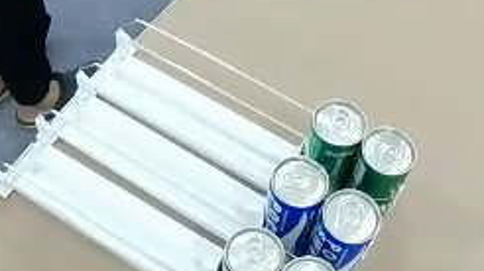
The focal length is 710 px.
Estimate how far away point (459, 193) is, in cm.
77.9
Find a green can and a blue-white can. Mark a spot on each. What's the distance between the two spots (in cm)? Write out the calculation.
Green can: at (339, 126), depth ≈ 64.7 cm
Blue-white can: at (349, 222), depth ≈ 60.2 cm
Gap in the image plane ≈ 8.6 cm
Depth gap = 64.7 − 60.2 = 4.5 cm
Straight-line distance = √(gap in the image plane² + depth gap²) = √(8.6² + 4.5²) = 9.7 cm
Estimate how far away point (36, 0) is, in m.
1.474
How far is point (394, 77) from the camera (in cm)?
84.9
